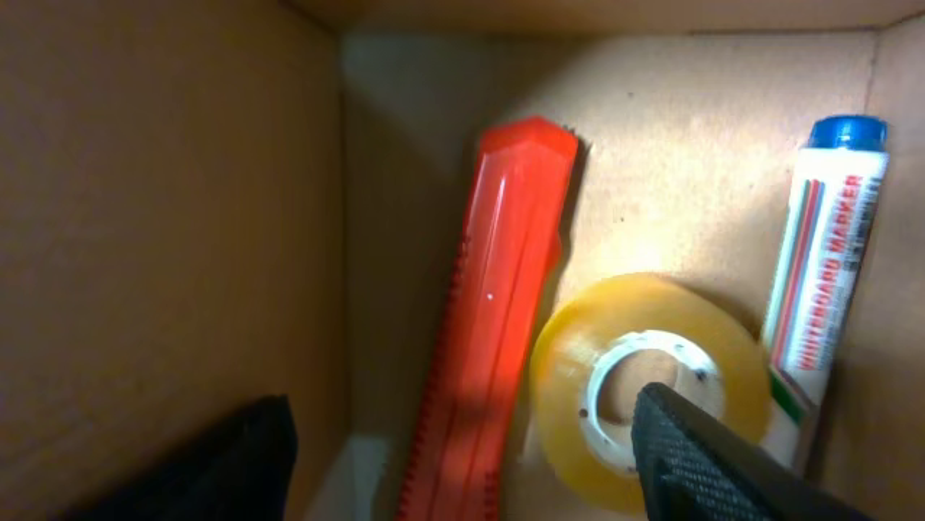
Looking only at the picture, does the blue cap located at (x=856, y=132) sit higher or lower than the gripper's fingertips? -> Higher.
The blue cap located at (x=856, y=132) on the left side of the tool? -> No.
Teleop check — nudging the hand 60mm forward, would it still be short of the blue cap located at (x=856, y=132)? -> No.
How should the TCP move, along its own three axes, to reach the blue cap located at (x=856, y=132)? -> 86mm right, then 54mm up, then 31mm forward.
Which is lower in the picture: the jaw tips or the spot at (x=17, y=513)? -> The spot at (x=17, y=513).
